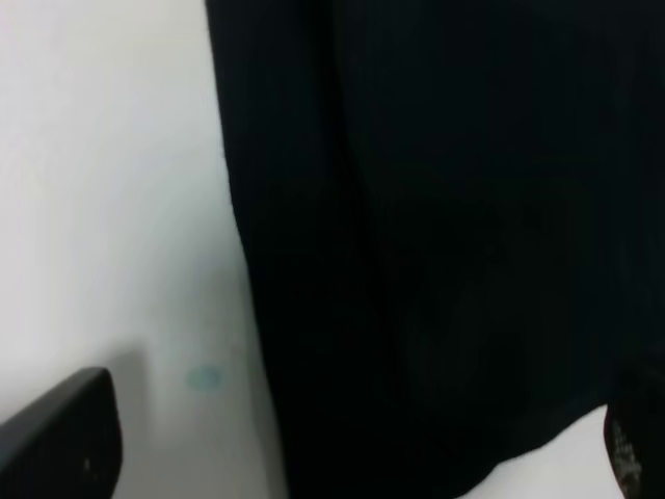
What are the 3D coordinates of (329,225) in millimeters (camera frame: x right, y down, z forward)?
(0, -5, 154)

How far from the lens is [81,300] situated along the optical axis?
132 mm

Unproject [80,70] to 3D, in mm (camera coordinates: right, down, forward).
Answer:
(-50, -35, 126)

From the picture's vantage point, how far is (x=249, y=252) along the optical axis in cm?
15.0

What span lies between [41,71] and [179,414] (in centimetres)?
7.9

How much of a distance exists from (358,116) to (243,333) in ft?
0.193

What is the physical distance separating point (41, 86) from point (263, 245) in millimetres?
57

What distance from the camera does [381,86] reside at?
15.3 centimetres

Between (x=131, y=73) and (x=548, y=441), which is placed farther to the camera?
(x=548, y=441)

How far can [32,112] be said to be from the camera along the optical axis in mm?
123

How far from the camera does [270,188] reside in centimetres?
14.8

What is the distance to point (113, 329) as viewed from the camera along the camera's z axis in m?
0.136

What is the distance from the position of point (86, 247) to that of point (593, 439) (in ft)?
0.618

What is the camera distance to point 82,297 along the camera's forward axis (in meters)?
0.132

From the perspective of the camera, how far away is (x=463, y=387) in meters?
0.174

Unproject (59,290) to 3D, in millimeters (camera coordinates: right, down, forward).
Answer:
(-55, 9, 129)

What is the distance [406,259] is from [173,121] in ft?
0.217

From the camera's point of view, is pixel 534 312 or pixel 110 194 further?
pixel 534 312

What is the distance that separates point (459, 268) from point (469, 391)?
3.5 centimetres

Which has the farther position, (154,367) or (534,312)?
(534,312)

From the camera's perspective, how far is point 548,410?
0.192 metres
